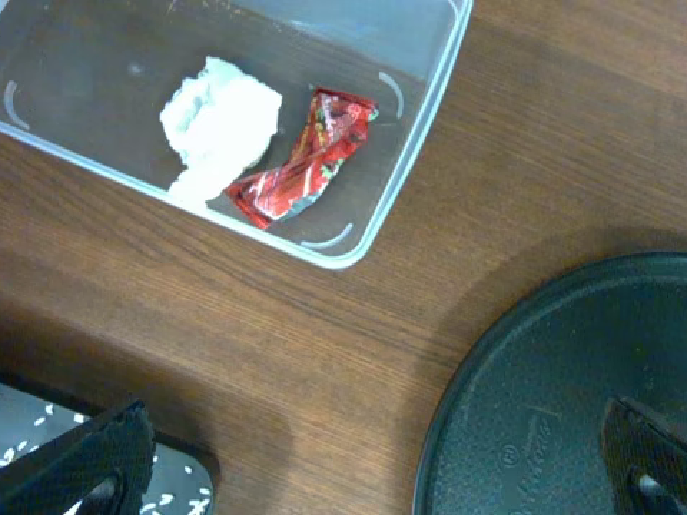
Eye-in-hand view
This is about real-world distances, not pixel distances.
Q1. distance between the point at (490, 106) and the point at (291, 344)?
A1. 0.230 meters.

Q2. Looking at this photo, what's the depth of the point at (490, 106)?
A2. 0.347 meters.

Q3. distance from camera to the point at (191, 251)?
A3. 0.333 meters.

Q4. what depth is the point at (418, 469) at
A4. 0.293 meters.

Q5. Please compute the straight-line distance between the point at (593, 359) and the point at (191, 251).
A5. 0.289 meters.

